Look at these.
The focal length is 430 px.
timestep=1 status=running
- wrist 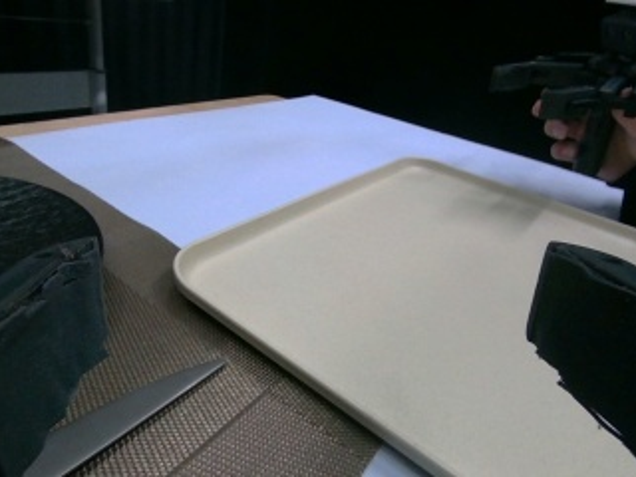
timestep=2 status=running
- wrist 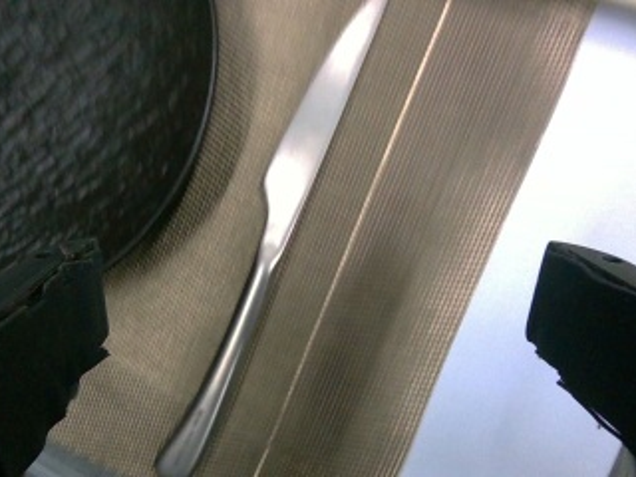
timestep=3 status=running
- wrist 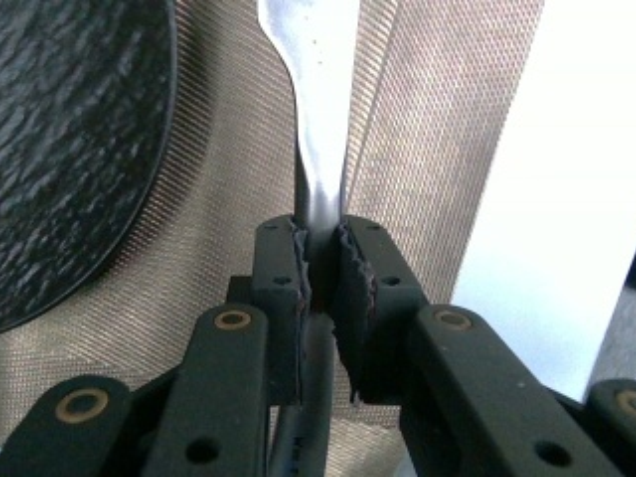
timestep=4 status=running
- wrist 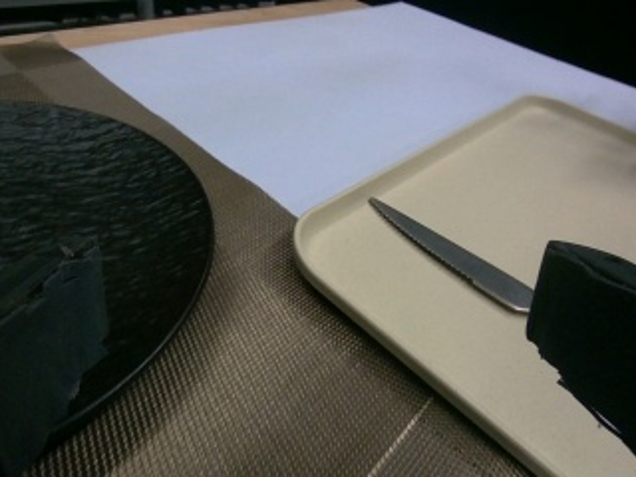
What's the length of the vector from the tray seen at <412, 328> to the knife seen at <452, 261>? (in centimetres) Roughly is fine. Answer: 6 centimeters
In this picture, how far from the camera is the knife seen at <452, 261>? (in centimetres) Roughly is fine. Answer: 24 centimeters
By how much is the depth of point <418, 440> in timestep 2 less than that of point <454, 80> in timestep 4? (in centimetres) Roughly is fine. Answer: 29 centimeters
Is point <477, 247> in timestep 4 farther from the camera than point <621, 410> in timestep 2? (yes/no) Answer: yes
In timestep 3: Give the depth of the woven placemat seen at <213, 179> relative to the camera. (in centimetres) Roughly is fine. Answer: 17 centimeters
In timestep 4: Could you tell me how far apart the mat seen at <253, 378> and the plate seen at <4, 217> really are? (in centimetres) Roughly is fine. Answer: 14 centimeters
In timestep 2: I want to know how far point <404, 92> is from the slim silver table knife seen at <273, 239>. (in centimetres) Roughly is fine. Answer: 8 centimeters
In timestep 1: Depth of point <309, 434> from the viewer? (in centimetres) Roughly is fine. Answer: 18 centimeters
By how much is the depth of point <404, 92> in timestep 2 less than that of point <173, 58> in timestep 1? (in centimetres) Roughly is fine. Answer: 162 centimeters
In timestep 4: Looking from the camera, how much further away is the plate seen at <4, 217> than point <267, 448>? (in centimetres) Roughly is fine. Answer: 4 centimeters
